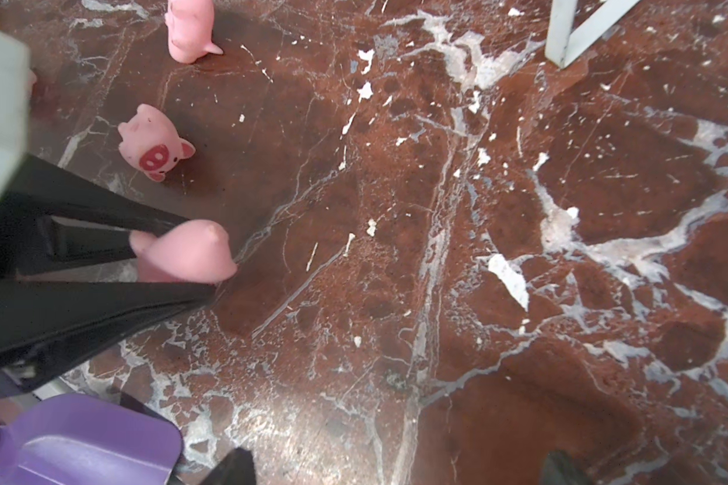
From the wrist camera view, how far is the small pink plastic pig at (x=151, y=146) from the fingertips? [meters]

0.217

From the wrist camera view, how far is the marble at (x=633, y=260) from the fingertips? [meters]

0.142

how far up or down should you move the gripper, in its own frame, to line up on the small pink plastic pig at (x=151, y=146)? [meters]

up 0.032

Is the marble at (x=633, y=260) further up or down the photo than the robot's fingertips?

up

